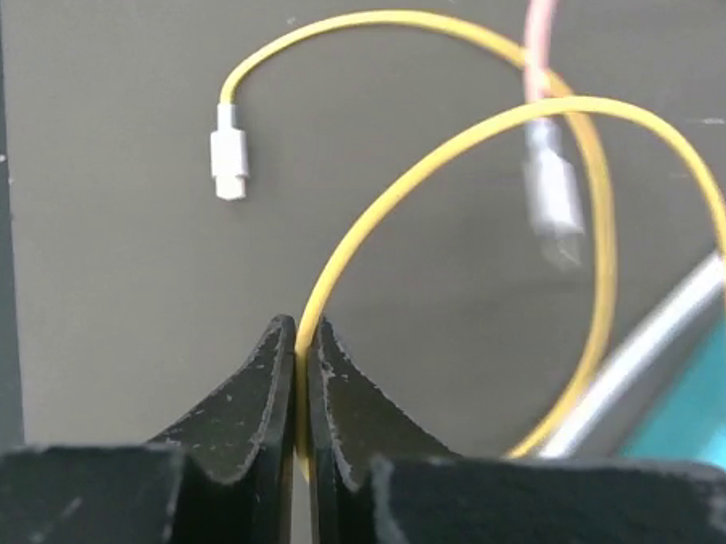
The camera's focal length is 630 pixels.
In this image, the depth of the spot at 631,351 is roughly 20 cm.
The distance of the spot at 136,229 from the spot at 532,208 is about 13 cm.
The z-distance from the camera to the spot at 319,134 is 20 cm.
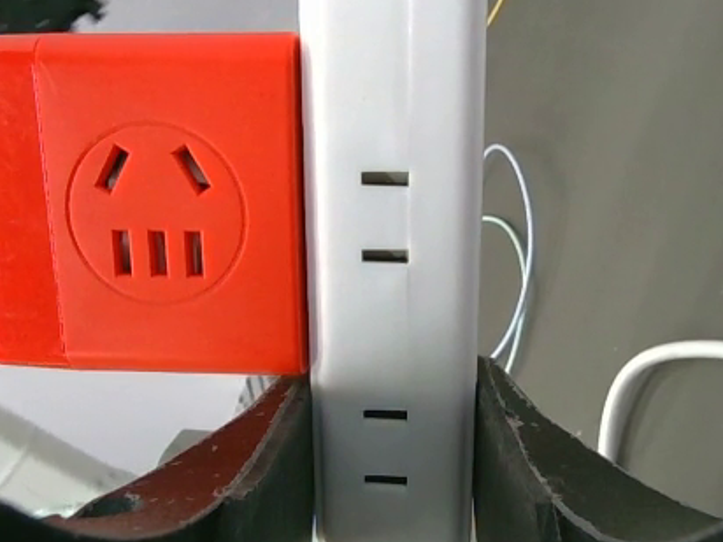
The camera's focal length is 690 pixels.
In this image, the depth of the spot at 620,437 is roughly 30 cm.
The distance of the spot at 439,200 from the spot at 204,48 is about 5 cm.
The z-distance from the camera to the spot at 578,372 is 33 cm.
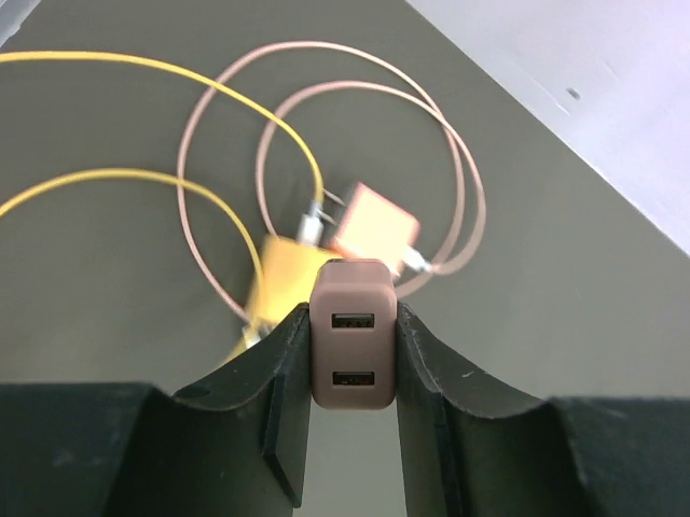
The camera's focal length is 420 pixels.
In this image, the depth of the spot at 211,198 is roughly 22 cm.
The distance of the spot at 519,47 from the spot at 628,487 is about 32 cm.
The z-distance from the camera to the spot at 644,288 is 38 cm.
